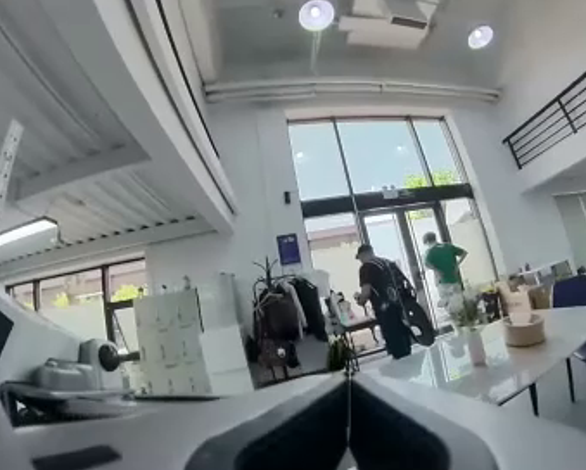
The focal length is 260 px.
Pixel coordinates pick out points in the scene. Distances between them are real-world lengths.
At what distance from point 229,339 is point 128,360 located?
208.1 cm

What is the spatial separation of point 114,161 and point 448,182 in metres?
5.28

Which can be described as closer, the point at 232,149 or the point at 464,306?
the point at 464,306

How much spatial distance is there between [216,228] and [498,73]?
676.7 cm

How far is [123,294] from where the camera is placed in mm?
3936

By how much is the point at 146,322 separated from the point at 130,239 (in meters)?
1.33

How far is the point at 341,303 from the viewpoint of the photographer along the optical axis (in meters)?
3.44

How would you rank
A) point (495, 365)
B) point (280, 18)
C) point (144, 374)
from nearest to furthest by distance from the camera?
point (495, 365), point (144, 374), point (280, 18)

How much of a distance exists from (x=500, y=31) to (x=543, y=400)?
6.72 meters

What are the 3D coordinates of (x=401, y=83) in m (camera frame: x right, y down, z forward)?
(1.961, -2.949, 4.299)

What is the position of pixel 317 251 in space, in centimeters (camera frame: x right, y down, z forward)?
(38.1, 26.3, 415.1)

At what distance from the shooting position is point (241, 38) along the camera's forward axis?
4226 mm

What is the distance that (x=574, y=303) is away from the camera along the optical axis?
103.2 cm

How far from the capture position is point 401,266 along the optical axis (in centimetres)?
409.8

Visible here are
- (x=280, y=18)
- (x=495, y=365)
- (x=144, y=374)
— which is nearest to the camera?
(x=495, y=365)

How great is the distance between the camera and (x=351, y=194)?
4381mm

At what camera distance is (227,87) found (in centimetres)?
412.8

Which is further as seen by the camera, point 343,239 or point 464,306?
point 343,239

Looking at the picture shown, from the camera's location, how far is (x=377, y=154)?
4.69 m

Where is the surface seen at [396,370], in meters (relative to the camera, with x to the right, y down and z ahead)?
(0.411, 0.568, 0.936)

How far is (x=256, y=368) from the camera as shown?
302.4 cm

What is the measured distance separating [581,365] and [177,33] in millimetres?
5658

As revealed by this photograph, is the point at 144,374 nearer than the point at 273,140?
Yes
